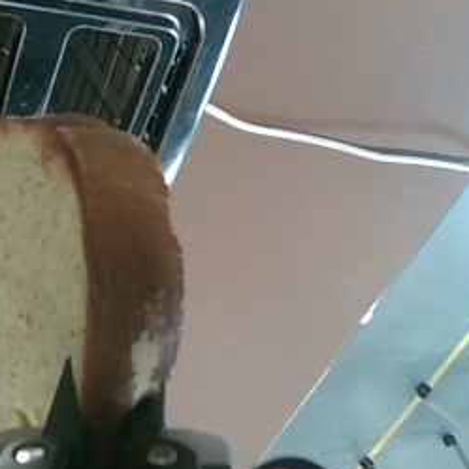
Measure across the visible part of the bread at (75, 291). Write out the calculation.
Actual span ≈ 6.5 cm
Endpoints: (49, 117), (98, 441)
Apparent span = √((98 − 49)² + (441 − 117)²) = 328 px
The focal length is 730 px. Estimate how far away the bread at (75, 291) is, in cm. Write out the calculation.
Distance from the camera = focal length × actual span / apparent span = 730 × 6.5 / 328 = 14.5 cm
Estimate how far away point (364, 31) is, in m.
0.572
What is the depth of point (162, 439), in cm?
12.2
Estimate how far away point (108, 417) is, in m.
0.128
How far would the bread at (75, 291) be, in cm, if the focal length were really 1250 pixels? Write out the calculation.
Distance from the camera = focal length × actual span / apparent span = 1250 × 6.5 / 328 = 24.8 cm
